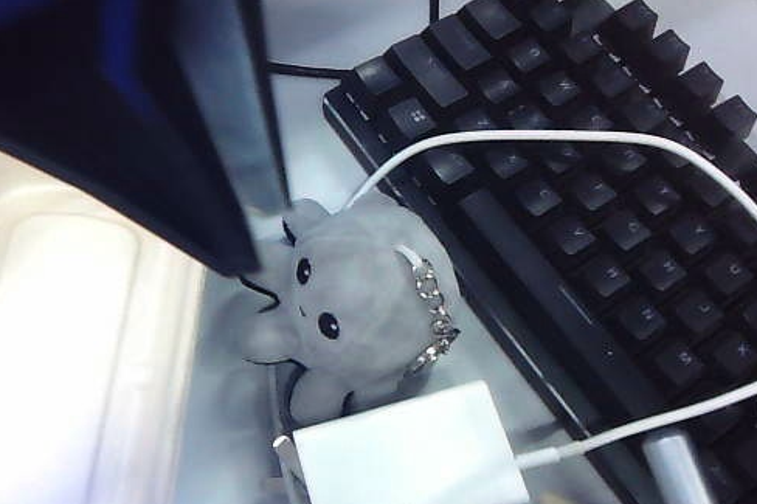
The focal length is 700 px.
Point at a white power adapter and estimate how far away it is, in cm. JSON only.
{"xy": [400, 473], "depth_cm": 22.4}
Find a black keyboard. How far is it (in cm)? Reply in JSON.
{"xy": [613, 269], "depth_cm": 25.9}
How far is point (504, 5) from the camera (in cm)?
30.0
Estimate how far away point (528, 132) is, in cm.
27.1
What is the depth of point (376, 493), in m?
0.222
